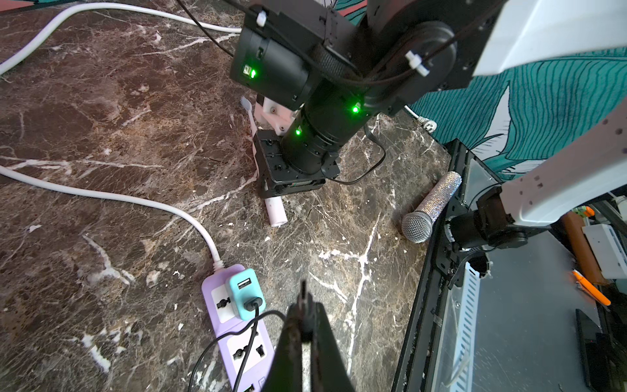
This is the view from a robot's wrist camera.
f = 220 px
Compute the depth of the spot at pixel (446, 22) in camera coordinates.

4.8 inches

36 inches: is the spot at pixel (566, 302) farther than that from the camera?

nope

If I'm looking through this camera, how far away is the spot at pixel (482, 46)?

4.9 inches

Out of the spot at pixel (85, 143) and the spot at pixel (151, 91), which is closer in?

the spot at pixel (85, 143)

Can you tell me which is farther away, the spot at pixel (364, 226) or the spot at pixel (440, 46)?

the spot at pixel (364, 226)

